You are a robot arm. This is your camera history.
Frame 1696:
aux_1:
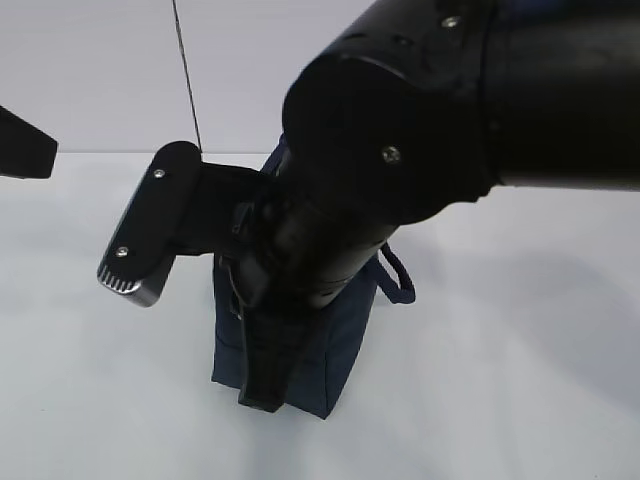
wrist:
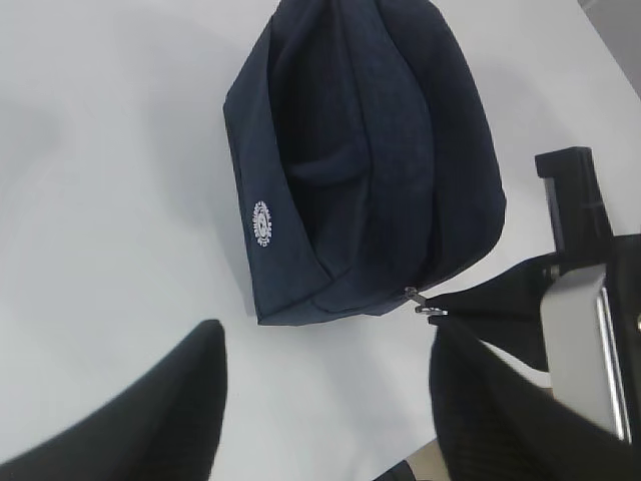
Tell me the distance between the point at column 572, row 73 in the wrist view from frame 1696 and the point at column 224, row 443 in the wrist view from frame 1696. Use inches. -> 24.1 inches
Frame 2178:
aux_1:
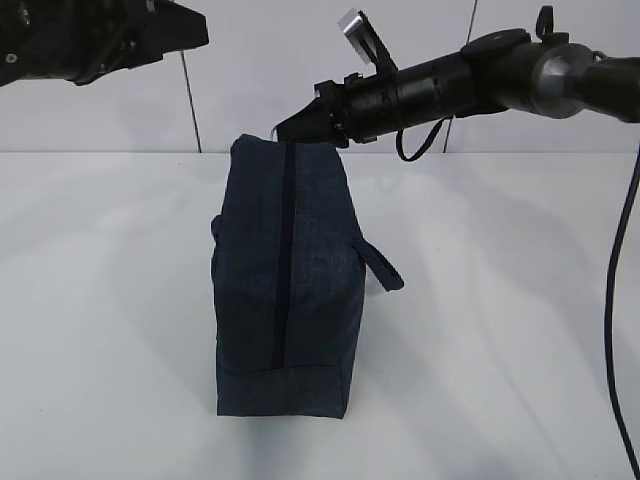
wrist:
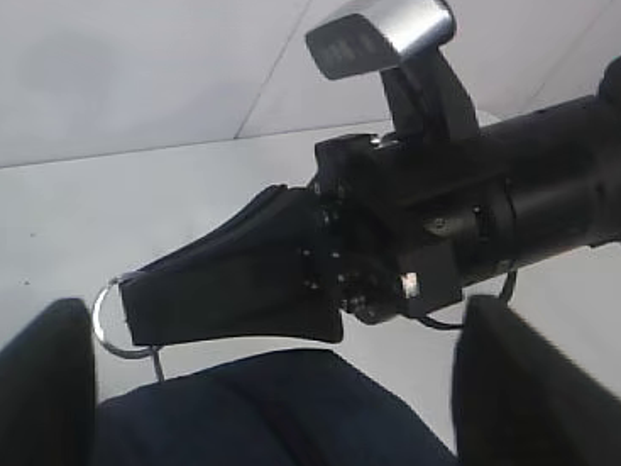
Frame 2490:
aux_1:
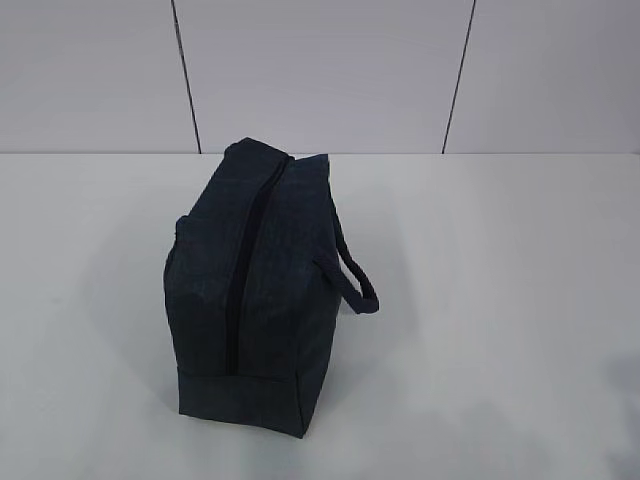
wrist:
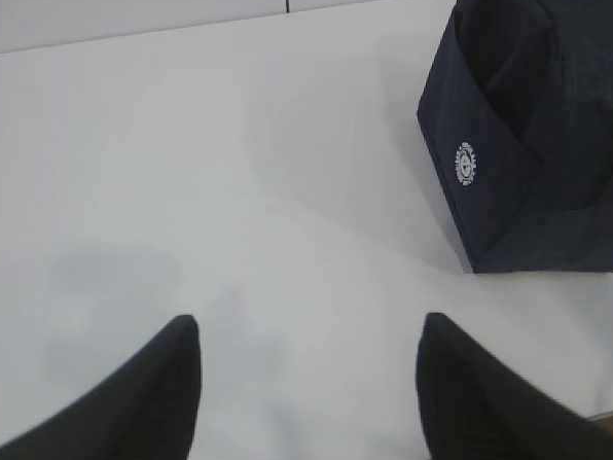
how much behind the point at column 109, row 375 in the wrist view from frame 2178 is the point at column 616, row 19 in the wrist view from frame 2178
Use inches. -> 12.4 inches
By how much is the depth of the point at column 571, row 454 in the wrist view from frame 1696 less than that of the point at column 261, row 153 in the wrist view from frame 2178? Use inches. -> 21.0 inches
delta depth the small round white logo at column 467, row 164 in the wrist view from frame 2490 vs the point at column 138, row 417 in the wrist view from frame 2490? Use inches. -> 12.9 inches
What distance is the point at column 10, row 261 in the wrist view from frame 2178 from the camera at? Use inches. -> 17.5 inches
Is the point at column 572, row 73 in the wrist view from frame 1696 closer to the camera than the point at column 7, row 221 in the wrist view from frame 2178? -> no
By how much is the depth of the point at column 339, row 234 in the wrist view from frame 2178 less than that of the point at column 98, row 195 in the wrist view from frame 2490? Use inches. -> 8.2 inches
